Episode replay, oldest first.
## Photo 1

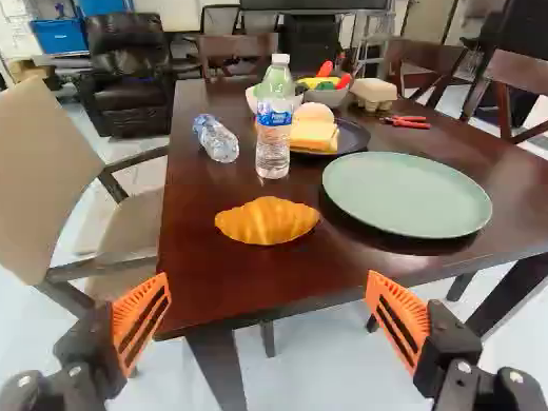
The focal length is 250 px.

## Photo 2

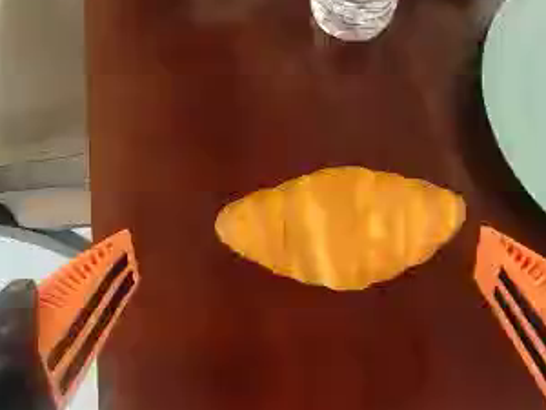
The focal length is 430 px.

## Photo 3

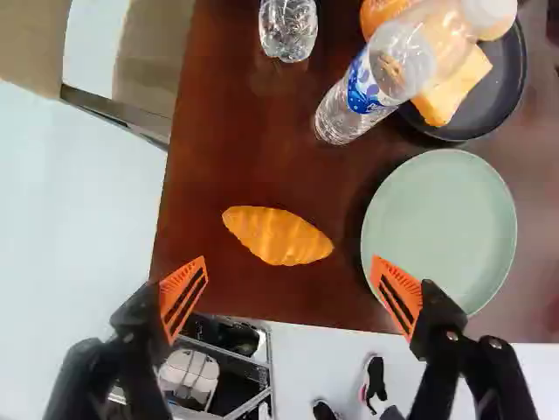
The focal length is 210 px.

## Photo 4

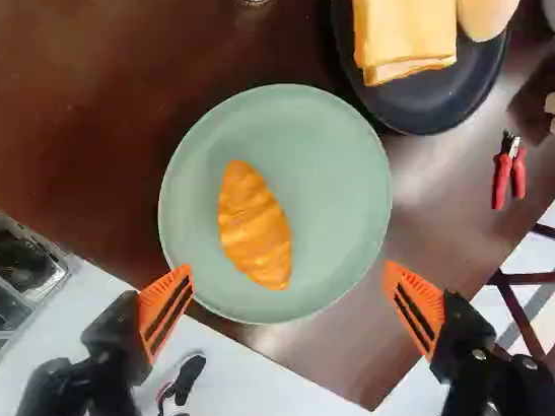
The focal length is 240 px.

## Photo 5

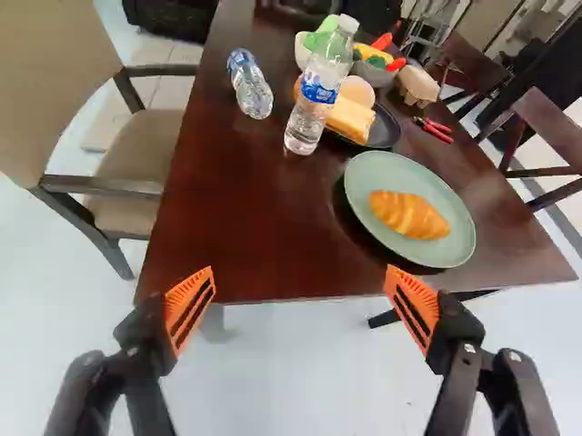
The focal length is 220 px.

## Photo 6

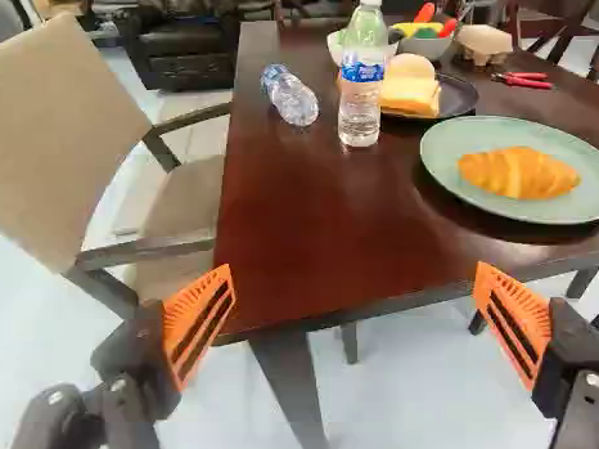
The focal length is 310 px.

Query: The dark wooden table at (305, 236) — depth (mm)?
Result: around 332 mm
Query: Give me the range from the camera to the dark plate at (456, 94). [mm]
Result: around 553 mm
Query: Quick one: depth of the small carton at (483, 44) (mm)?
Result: around 652 mm
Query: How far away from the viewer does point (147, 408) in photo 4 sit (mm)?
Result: around 1136 mm
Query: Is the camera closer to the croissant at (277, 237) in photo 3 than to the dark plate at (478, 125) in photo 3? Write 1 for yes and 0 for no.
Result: 1
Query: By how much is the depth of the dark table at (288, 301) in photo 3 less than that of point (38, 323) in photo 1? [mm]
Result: 643 mm
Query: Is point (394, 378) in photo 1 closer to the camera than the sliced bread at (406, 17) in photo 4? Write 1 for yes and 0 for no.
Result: 0
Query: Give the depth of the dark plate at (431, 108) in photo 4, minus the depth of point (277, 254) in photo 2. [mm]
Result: 46 mm
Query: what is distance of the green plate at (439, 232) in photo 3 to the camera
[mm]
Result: around 308 mm
